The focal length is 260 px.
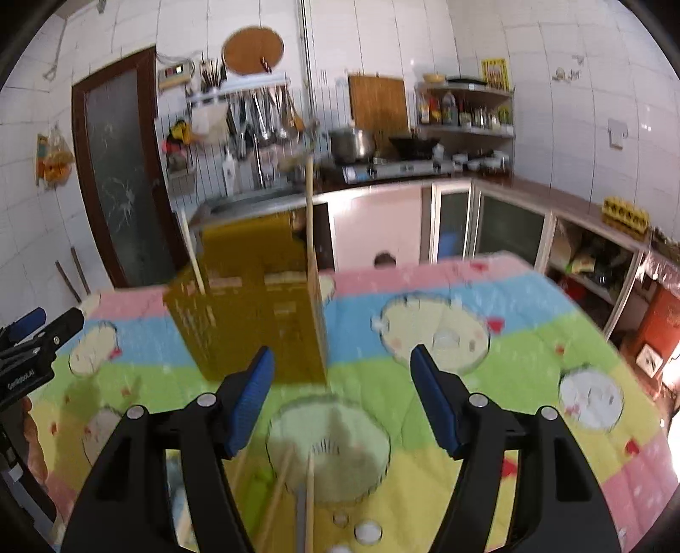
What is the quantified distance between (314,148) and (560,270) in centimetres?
155.0

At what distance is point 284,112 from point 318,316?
4.746 feet

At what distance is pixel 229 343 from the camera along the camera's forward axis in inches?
9.45

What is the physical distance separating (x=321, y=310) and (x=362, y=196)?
1010 millimetres

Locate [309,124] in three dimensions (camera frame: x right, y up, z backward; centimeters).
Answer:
(-18.6, 91.1, -134.5)

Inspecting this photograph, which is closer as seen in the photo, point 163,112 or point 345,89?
point 163,112

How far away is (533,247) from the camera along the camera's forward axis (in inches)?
42.65

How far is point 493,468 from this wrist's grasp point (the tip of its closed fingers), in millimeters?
93

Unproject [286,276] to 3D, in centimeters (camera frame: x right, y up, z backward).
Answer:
(-6.1, 0.3, -28.6)

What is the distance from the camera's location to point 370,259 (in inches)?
54.66

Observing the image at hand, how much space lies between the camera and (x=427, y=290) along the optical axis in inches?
15.03

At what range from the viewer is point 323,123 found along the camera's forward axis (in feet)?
4.59

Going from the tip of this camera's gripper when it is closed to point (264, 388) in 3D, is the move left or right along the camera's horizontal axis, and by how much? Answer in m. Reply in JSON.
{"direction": "left", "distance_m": 0.033}

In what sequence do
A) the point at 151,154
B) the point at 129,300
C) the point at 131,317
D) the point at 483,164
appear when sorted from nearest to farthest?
the point at 131,317
the point at 129,300
the point at 151,154
the point at 483,164

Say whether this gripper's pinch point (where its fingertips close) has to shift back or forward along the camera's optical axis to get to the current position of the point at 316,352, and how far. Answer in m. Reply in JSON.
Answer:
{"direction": "forward", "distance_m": 0.116}

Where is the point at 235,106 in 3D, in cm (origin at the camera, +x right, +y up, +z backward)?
(-58.6, 95.1, -113.3)

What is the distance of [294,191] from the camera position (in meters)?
1.21

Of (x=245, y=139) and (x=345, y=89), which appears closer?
(x=245, y=139)

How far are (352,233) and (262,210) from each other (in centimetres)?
46.7

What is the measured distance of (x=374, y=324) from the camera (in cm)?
33.7

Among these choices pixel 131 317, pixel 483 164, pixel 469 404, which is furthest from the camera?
pixel 483 164

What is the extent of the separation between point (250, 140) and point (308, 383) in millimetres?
1394

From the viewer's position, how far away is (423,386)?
0.09 meters

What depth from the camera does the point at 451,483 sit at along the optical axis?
15.2cm

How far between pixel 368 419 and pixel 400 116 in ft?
6.16

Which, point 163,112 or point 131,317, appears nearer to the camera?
point 131,317

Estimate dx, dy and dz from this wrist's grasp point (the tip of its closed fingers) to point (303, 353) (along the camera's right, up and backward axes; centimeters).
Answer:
(-3.8, -3.5, -11.6)
